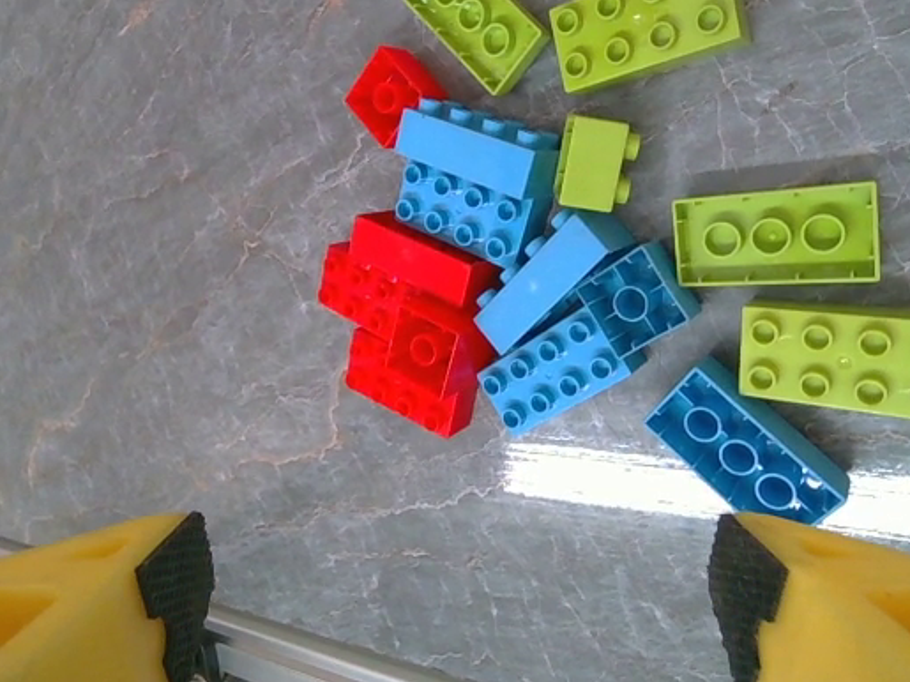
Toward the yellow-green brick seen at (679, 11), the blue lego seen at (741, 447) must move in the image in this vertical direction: up.
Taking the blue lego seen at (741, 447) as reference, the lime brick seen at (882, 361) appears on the right side in the photo.
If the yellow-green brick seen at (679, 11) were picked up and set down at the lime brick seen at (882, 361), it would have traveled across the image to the right.
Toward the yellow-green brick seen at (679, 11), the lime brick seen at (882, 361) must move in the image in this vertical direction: up.
